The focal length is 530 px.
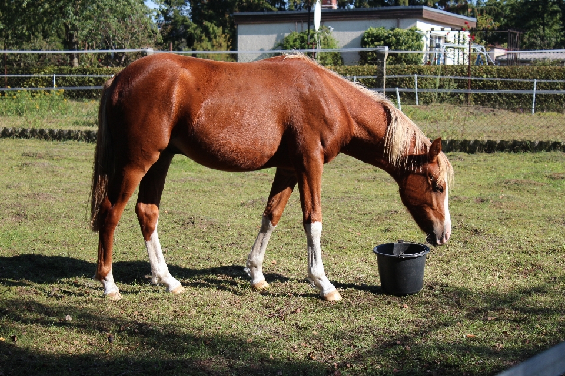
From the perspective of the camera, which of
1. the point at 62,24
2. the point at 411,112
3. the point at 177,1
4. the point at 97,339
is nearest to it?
the point at 97,339

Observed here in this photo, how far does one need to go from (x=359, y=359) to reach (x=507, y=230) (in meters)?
3.63

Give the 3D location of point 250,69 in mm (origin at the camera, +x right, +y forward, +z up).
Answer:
(-255, 4230, 942)

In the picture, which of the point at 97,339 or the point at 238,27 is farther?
the point at 238,27

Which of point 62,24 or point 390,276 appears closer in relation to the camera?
point 390,276

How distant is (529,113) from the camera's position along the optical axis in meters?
15.1

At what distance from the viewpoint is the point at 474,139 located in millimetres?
11188

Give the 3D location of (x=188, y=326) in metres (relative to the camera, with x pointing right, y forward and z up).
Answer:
(-0.66, 3.71, -0.97)

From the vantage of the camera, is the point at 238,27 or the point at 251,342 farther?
the point at 238,27

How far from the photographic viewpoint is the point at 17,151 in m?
10.4

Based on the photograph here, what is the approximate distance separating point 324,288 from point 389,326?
0.66m

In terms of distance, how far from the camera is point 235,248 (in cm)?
566

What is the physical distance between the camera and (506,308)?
13.3 feet

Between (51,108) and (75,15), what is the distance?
1052 cm

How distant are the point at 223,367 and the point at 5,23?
80.9 feet

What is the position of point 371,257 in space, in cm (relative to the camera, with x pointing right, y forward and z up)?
(89, 534, -70)

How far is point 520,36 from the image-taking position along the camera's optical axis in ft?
139

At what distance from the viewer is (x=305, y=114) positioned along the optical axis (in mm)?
4141

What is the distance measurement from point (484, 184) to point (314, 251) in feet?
17.1

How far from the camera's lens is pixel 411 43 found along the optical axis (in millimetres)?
23375

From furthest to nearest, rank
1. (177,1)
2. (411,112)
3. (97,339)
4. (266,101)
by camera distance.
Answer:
(177,1) → (411,112) → (266,101) → (97,339)

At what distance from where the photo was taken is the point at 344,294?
174 inches

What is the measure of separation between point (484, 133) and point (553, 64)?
44.9 ft
